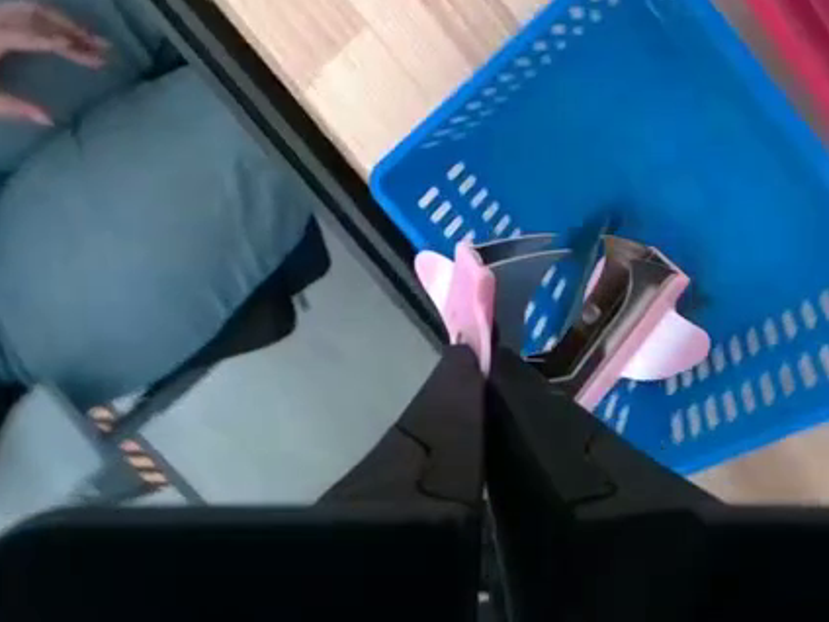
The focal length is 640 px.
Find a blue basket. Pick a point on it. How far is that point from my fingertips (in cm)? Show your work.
Where the fingertips would meet: pixel (486, 379), depth ≈ 10.9 cm
Blue basket: pixel (624, 114), depth ≈ 23.5 cm
Forward = object depth - fingertip depth = 23.5 - 10.9 = 12.6 cm
Right of the fingertips ≈ 6.4 cm
Down from the fingertips ≈ -7.7 cm
Distance = √(forward² + right² + down²) = √(12.6² + 6.4² + (-7.7)²) = 16.1 cm
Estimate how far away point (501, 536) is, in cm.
8.6
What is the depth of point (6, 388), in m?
0.603
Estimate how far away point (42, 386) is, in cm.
59.6
